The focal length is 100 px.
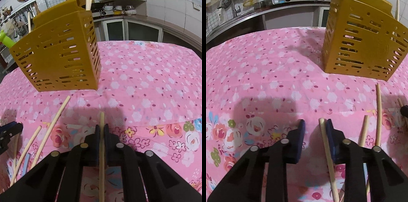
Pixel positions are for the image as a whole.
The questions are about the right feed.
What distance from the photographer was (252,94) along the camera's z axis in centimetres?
14.4

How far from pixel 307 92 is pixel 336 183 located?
0.13 meters

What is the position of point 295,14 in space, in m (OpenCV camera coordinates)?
(-0.137, -0.845, 0.719)

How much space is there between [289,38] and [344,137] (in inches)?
10.02

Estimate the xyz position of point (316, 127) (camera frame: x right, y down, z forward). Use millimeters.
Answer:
(11, 34, 126)

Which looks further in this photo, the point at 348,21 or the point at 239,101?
the point at 239,101

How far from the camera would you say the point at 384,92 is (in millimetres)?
156

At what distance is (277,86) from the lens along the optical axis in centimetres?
15.4

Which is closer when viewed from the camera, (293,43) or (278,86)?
(278,86)

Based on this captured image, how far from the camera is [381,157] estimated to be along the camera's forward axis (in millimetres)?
51

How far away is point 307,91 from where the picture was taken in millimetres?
151

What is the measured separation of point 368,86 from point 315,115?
11.4 cm

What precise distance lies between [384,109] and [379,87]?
0.146ft

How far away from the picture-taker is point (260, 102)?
0.457 ft

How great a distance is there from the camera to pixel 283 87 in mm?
153

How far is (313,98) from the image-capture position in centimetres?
14.5

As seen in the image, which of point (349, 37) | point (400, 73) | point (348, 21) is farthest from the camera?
point (400, 73)

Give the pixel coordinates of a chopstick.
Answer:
(328, 150)
